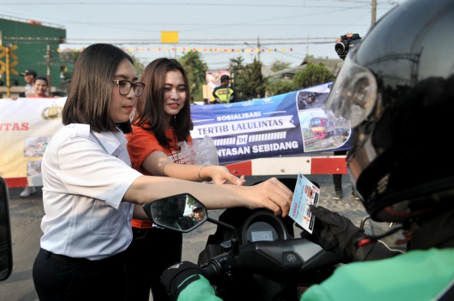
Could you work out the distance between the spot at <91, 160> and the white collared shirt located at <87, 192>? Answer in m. About 0.12m apart.
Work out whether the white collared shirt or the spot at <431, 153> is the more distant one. The white collared shirt, it's more distant.
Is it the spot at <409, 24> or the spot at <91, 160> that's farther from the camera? The spot at <91, 160> is the more distant one.
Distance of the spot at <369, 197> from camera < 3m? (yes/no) Yes
